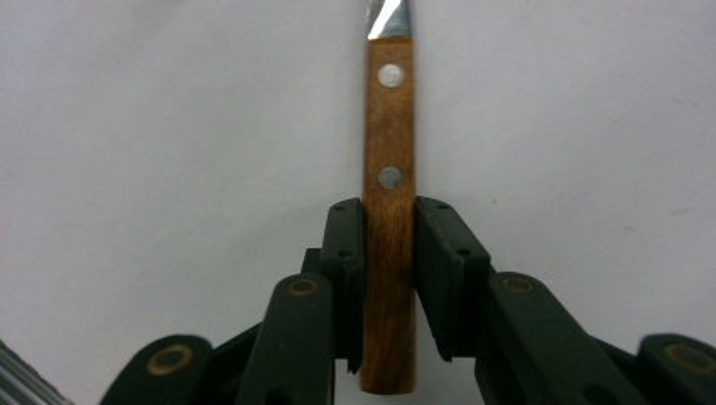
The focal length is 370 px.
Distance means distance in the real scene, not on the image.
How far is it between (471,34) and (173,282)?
117 mm

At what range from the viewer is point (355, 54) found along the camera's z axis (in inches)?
4.29

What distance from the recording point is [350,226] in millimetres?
81

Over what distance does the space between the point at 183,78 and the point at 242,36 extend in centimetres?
2.2

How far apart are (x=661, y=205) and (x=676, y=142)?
0.062 ft

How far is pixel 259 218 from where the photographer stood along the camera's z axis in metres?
0.111

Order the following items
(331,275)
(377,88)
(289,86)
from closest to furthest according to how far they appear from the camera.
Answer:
(331,275)
(377,88)
(289,86)

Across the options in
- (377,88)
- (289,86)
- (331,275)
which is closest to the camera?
(331,275)

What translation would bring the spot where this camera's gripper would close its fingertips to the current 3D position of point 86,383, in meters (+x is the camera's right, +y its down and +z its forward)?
(-0.095, 0.050, 0.001)

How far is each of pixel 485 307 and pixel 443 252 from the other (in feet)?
0.042

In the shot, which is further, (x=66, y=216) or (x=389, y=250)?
(x=66, y=216)

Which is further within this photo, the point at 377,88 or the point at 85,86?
the point at 85,86

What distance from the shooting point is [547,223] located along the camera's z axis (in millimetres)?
109

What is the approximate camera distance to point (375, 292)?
8.8cm

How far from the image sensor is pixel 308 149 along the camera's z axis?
11.0cm

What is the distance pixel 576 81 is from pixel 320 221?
87 mm

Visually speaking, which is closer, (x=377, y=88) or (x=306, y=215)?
(x=377, y=88)

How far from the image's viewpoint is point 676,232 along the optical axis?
10.8 centimetres

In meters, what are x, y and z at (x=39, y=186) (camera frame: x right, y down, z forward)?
(-0.099, -0.005, 0.113)

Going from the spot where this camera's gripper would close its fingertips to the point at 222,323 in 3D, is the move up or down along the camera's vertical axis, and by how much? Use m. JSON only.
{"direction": "down", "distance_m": 0.030}

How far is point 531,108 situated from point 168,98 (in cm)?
10.9

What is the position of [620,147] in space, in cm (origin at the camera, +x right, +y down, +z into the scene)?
(7.8, -1.6, 10.7)

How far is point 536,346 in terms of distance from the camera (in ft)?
0.167

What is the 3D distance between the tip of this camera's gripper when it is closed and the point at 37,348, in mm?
117

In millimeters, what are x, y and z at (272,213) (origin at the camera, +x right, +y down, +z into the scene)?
(-26, 3, 111)

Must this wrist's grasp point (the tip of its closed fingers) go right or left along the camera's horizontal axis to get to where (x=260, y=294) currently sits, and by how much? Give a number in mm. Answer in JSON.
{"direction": "left", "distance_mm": 39}

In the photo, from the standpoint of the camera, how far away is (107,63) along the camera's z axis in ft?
0.365
